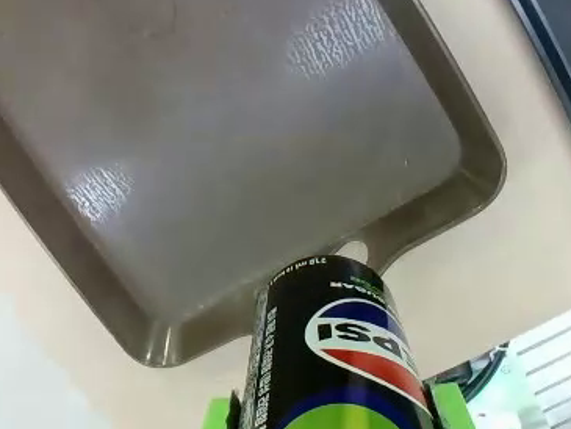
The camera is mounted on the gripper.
The spot at (x=445, y=132) lies at roughly 33 centimetres from the camera.
Looking through the camera, the spot at (x=32, y=160) is about 37 centimetres away.
The segment joining the spot at (x=32, y=160) and the spot at (x=534, y=152) has a length of 33 centimetres.
The scene depth at the spot at (x=534, y=152) is 32 centimetres.
In this image, the depth of the spot at (x=527, y=255) is roughly 35 centimetres.
The spot at (x=14, y=414) lies at roughly 180 centimetres from the camera.
